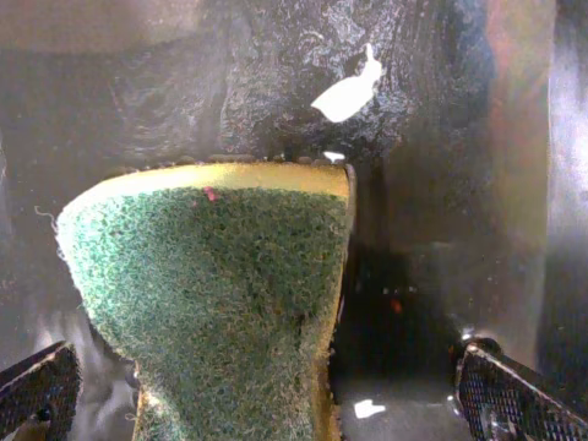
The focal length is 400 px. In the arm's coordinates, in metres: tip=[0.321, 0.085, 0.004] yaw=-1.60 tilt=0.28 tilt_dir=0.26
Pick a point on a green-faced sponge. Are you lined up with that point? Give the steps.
Green-faced sponge: at (217, 282)
Spot straight below the gripper: (268, 360)
Offset right in the image ≈ -0.013 m
Offset up in the image ≈ 0.020 m
Image right, in the arm's axes = (cos(yaw), sin(yaw)) = (cos(-1.60), sin(-1.60)) = (-0.029, -1.000)
Image up, in the arm's axes = (-sin(yaw), cos(yaw)) = (1.000, -0.029)
Move = offset right × image right + offset up × image up = -0.013 × (-0.029, -1.000) + 0.020 × (1.000, -0.029) = (0.020, 0.012) m
New position = tip + move = (0.321, 0.085) + (0.020, 0.012) = (0.341, 0.097) m
Distance to move = √(0.020² + 0.012²) = 0.023 m
Lined up (within 0.02 m)? 0.023 ≥ 0.02, so no
